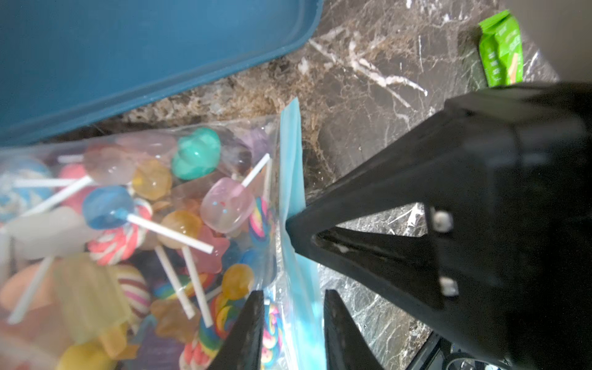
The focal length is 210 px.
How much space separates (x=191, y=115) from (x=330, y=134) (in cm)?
8.2

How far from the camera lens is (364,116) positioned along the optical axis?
148 mm

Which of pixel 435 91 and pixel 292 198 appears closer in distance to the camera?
pixel 292 198

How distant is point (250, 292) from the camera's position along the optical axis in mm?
98

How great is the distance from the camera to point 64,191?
67mm

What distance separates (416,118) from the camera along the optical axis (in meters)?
0.171

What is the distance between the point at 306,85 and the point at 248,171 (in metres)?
0.066

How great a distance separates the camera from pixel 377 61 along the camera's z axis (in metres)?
0.151

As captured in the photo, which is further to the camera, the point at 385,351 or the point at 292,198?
the point at 385,351

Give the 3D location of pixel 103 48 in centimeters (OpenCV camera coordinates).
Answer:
(-7.7, -5.2, 8.4)

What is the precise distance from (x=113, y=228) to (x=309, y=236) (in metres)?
0.074

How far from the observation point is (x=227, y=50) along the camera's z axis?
0.340 feet

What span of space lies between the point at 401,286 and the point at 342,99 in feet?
0.359

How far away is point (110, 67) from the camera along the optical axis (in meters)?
0.085

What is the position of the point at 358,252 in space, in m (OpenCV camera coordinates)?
(0.029, 0.028, 0.091)

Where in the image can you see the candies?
(105, 207)

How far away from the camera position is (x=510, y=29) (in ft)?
0.633

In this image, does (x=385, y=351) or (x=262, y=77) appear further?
(x=385, y=351)
